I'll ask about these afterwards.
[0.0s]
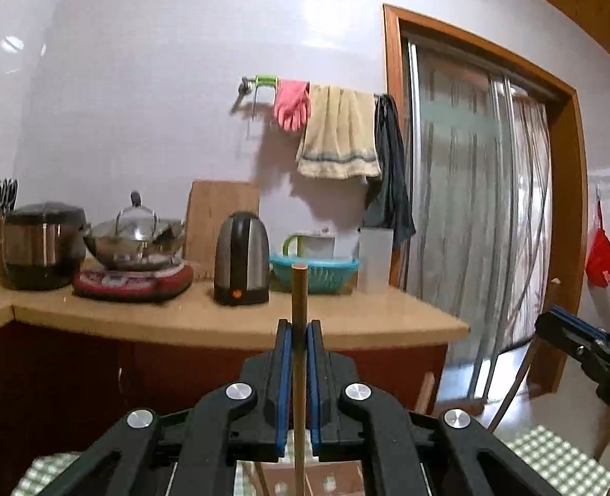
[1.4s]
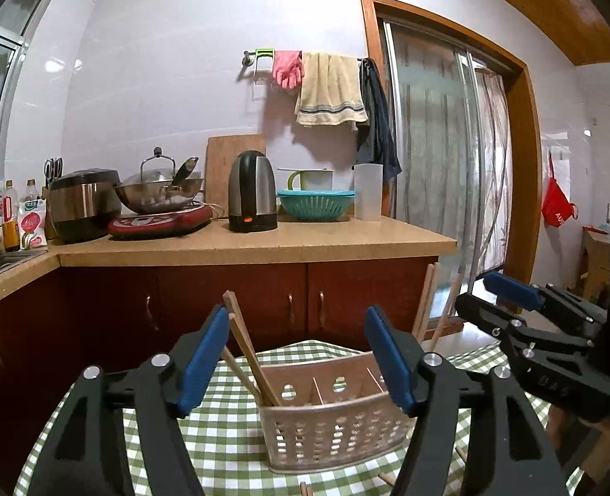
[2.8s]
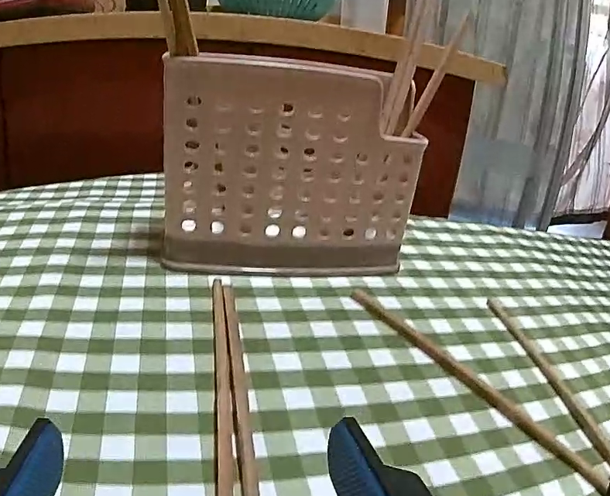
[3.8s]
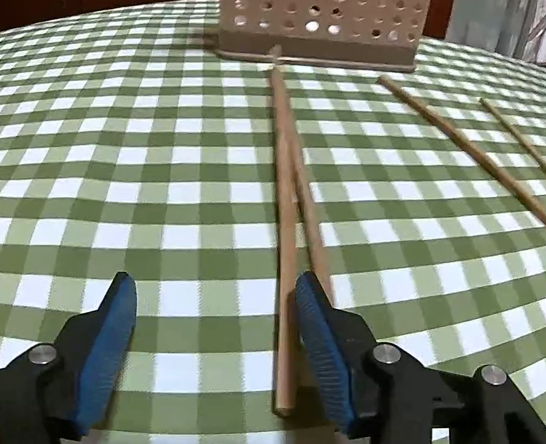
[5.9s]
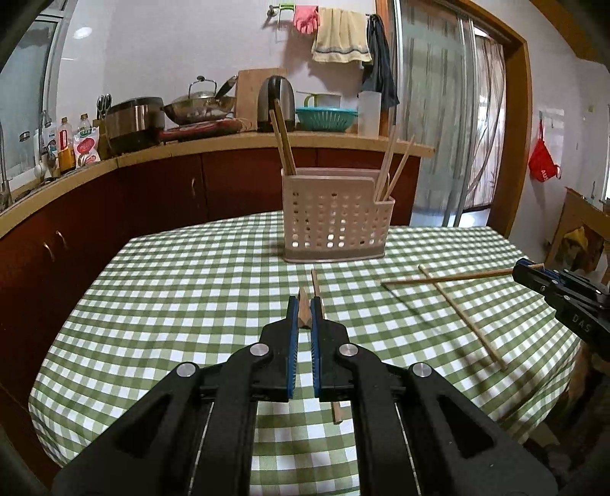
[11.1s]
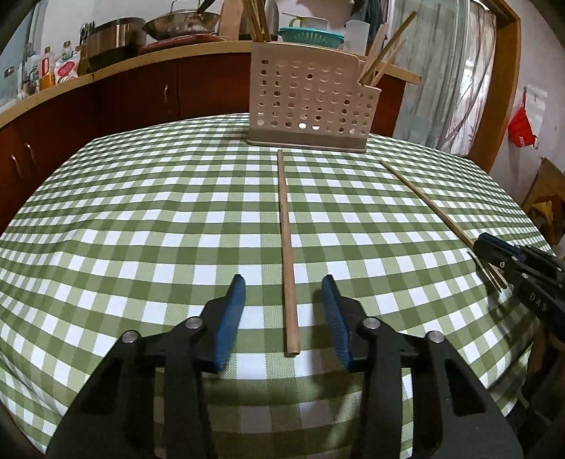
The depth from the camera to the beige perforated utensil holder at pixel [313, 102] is 26 cm.
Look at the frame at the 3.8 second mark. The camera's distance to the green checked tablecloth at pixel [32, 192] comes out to 16 cm.
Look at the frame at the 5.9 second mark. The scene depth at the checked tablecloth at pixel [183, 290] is 32 cm.
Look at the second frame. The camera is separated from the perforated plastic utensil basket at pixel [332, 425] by 20 cm.
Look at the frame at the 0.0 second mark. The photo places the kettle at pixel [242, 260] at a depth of 75 cm.
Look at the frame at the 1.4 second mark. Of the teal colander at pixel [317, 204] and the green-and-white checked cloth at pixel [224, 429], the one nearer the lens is the green-and-white checked cloth.
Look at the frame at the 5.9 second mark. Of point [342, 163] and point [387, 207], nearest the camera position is point [387, 207].
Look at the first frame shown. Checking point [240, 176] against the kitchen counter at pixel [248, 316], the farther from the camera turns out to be point [240, 176].
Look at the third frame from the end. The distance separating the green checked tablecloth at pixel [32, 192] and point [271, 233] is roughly 12 cm.
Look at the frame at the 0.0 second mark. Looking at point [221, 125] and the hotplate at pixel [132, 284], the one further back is point [221, 125].
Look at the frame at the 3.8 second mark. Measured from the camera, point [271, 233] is 16 cm away.
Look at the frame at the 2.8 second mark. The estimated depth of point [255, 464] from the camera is 18 cm.
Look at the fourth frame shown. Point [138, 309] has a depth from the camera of 13 cm.
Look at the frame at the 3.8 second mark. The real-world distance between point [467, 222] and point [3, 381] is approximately 20 cm.
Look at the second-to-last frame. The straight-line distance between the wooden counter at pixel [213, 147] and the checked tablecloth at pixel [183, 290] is 50 cm.
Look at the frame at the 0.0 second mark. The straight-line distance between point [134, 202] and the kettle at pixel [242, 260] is 33 cm.
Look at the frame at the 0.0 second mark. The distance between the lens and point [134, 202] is 75 cm.
